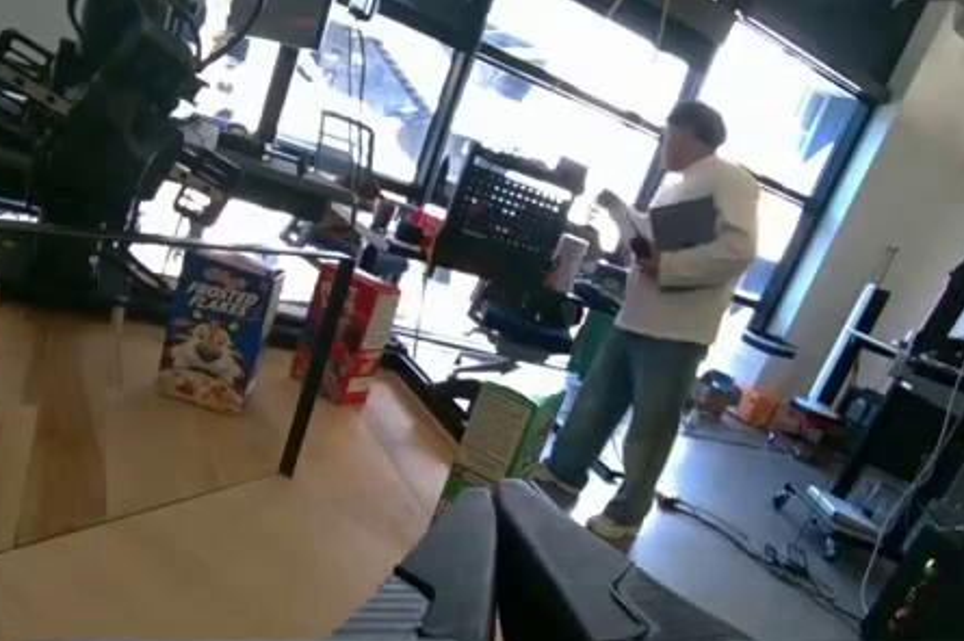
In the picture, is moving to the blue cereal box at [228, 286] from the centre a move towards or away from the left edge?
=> towards
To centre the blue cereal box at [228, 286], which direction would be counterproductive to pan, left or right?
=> right
